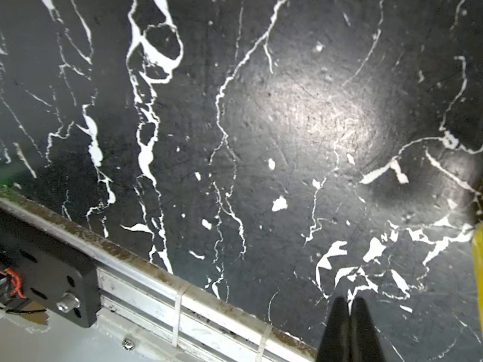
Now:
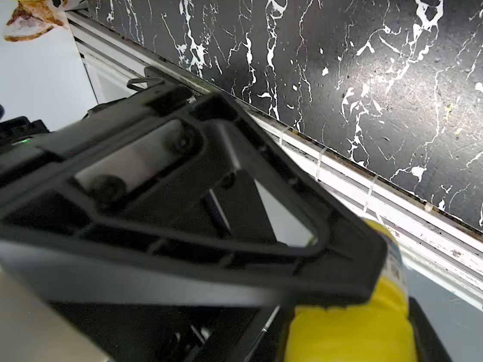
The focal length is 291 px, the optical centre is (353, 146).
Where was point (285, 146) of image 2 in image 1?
[186, 314]
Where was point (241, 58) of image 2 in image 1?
[77, 154]
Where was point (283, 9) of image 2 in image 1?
[171, 64]
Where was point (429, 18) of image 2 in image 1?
out of view
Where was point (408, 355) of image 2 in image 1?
moved
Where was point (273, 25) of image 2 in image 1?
[147, 97]
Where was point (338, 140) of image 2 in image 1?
[301, 323]
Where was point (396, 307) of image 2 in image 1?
moved
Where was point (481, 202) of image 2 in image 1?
out of view
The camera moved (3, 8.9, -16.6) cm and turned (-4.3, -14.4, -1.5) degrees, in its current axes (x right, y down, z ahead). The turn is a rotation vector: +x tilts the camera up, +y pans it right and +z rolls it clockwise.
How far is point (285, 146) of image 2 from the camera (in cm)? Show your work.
In image 1: (186, 314)
Lens distortion: small, but non-square pixels can throw off triangulation
Depth by eye ≈ 39.0 cm
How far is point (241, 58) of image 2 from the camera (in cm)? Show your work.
In image 1: (77, 154)
Lens distortion: small, but non-square pixels can throw off triangulation
Depth by eye ≈ 35.8 cm
